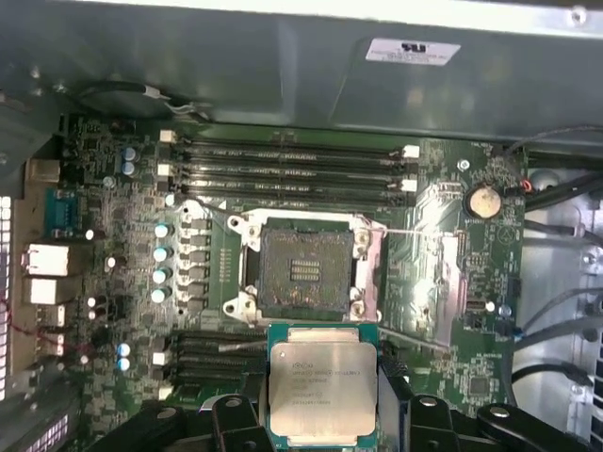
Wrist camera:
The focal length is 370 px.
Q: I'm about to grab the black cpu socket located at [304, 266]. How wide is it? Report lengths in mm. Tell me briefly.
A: 59 millimeters wide.
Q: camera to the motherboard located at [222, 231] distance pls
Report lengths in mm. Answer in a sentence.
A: I'd say 243 millimeters.
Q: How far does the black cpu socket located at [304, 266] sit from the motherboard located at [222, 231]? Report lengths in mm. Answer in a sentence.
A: That's roughly 58 millimeters.
